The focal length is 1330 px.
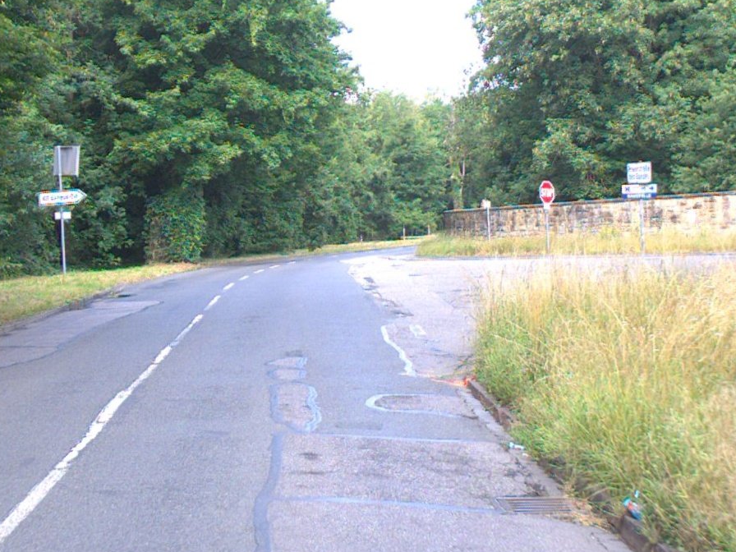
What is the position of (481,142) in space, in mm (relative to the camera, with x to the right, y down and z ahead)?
(6843, -7666, 79997)

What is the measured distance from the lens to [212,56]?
59790mm

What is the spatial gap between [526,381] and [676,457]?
400cm

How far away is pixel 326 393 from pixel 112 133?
1773 inches

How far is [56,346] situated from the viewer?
704 inches

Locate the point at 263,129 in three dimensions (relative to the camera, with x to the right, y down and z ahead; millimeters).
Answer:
(-4642, -6163, 58419)

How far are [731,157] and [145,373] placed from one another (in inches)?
2310

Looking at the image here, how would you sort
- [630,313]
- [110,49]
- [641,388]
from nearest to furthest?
[641,388], [630,313], [110,49]

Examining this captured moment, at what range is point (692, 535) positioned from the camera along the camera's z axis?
6373 millimetres

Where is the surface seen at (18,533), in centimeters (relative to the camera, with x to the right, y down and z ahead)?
(-182, 128, 686)

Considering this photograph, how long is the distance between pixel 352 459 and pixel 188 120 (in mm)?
45664

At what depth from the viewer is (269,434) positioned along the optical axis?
393 inches

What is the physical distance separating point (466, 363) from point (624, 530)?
7.05 meters

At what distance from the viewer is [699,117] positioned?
69426mm

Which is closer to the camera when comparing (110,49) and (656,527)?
(656,527)

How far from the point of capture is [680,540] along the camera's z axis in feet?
21.5

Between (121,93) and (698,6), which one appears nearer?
(121,93)

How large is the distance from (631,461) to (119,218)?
49434 mm

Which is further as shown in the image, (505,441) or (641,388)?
(505,441)

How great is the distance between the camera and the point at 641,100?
74456 millimetres

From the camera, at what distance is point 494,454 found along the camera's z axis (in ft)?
30.8

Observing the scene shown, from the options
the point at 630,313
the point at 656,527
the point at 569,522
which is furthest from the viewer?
the point at 630,313

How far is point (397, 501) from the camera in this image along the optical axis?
7702mm
